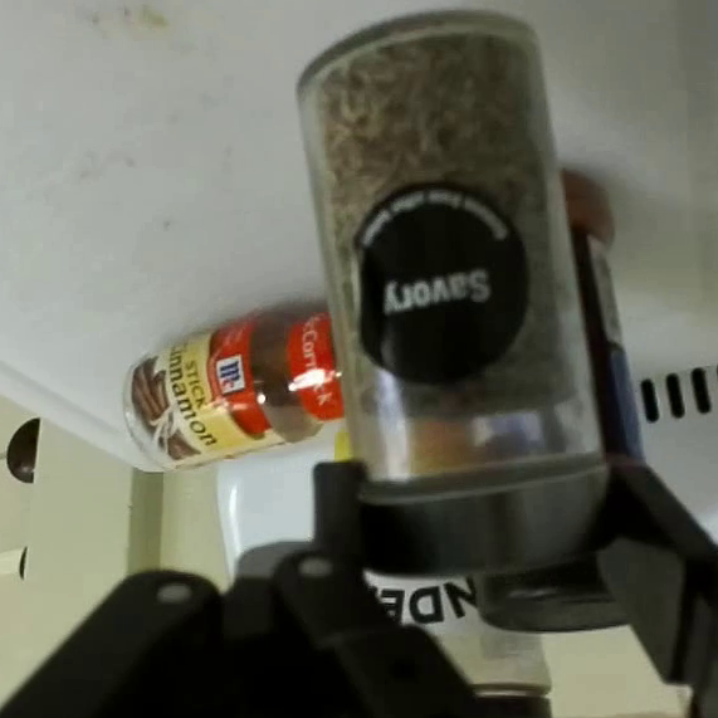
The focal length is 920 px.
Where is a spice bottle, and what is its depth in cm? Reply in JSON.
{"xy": [234, 395], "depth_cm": 30.1}
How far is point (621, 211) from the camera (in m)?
0.277
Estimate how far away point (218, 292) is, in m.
0.307
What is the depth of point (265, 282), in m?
0.303
